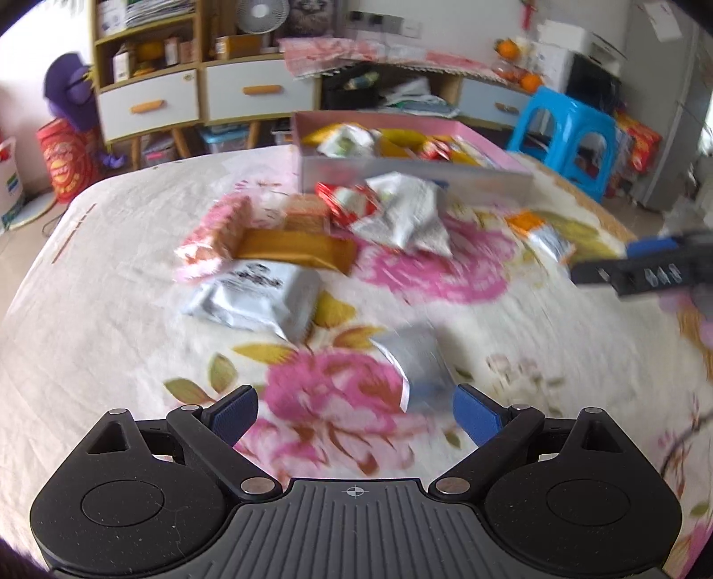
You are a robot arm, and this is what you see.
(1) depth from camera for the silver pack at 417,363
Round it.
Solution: about 17 centimeters
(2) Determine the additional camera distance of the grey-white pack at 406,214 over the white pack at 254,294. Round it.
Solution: about 4 centimeters
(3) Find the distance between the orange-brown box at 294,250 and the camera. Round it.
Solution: about 24 centimeters
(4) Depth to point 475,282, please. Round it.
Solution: about 24 centimeters
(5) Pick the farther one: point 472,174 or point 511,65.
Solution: point 511,65
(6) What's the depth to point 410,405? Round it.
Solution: about 16 centimeters
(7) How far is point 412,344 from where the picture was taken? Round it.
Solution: about 18 centimeters
